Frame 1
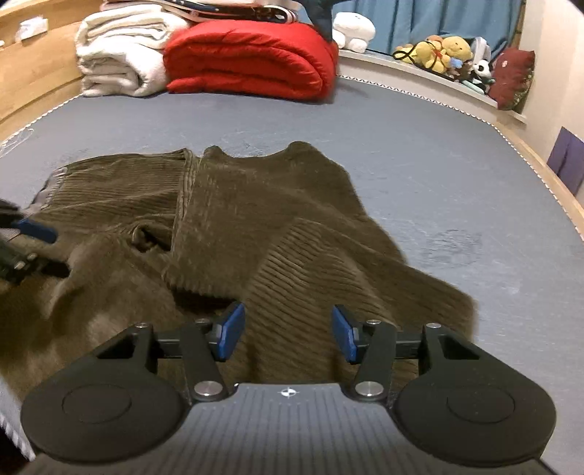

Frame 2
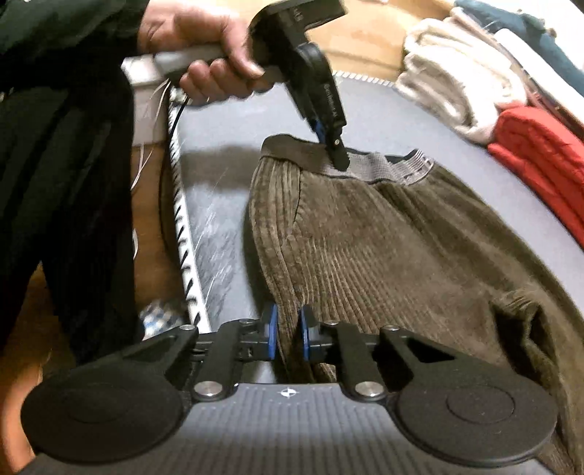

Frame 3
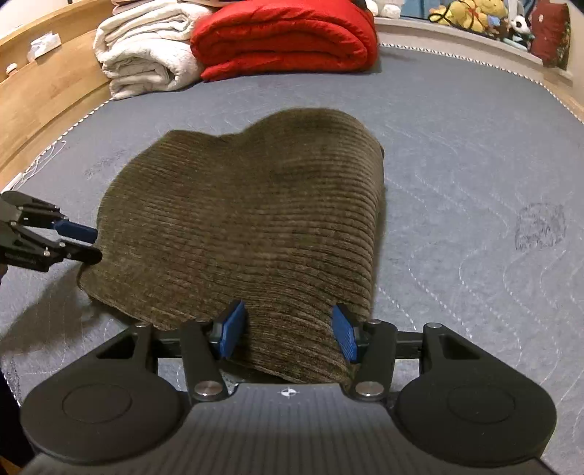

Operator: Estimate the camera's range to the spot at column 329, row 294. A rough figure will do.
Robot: about 0.17 metres
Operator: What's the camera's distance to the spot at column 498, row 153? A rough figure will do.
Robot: about 0.35 metres
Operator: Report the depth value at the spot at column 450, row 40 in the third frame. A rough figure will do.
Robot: about 0.77 metres
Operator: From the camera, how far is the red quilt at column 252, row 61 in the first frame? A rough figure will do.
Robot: about 0.67 metres
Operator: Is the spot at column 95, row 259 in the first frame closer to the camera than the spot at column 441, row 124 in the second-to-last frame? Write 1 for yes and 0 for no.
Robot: 1
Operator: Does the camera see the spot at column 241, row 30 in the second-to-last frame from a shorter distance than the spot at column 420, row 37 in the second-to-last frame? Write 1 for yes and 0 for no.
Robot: 1
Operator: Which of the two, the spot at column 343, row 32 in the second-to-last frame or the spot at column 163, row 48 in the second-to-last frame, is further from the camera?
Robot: the spot at column 343, row 32 in the second-to-last frame
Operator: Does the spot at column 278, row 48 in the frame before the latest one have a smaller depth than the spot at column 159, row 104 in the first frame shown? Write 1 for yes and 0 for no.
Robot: 1
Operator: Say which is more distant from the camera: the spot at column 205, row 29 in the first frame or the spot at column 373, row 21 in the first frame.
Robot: the spot at column 373, row 21 in the first frame
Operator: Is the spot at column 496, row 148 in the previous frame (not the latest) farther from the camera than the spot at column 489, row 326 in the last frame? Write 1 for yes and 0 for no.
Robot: 1
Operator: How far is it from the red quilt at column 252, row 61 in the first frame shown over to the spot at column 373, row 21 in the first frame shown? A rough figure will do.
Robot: about 1.27 metres
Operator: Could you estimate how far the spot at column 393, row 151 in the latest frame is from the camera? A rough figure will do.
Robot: about 0.38 metres
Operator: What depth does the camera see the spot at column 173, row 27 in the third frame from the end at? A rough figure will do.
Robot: about 0.66 metres
